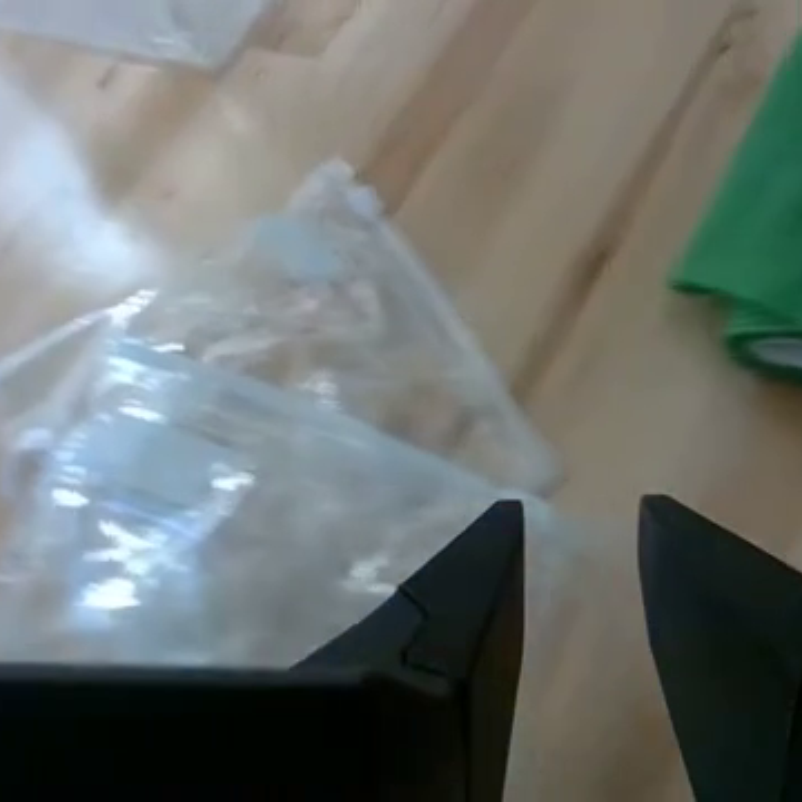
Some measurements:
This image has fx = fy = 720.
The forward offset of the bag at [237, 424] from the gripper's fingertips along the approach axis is 14.2 centimetres.
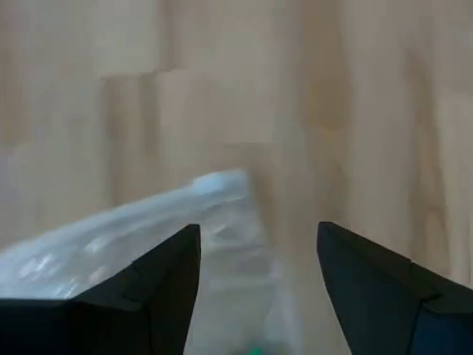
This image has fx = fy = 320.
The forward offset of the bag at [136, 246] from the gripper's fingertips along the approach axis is 5.9 centimetres.
